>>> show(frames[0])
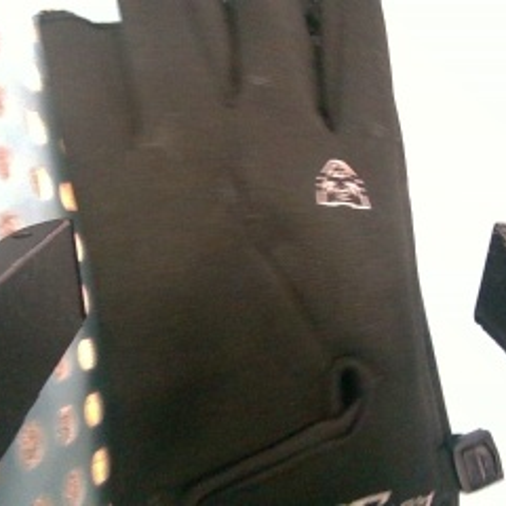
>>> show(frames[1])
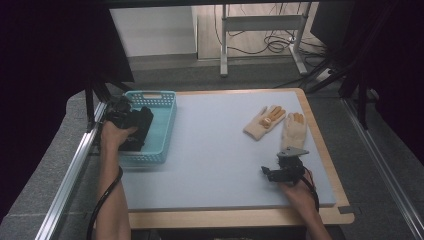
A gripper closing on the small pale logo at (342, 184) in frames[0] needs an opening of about 12 mm.
